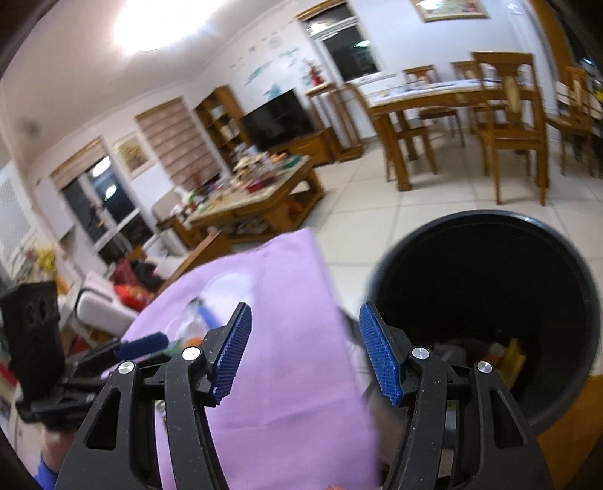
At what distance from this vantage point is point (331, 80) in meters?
2.65

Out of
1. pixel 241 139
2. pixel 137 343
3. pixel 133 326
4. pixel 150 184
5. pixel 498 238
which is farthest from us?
pixel 241 139

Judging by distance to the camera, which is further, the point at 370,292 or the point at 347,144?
the point at 347,144

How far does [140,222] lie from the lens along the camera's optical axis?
2939 mm

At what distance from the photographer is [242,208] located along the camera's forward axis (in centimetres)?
184.3

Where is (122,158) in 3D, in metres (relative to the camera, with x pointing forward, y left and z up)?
(2.557, 2.761, 1.447)

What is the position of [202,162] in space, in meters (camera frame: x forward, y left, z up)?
(3.719, 1.815, 1.633)

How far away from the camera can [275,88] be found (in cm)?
302.4

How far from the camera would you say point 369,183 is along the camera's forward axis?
216.1cm

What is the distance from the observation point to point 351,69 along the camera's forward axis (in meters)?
2.49

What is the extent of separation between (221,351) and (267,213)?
176.0 cm

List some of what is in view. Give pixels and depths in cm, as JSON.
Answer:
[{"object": "black bin", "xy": [486, 302], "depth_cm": 25.8}]

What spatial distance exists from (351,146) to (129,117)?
358.9 centimetres

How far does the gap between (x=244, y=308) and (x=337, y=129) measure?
3380 mm

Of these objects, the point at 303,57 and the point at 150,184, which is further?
the point at 150,184

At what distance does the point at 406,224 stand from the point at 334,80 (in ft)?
8.44

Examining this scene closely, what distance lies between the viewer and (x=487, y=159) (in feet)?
4.77

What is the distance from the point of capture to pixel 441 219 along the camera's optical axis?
10.81 inches
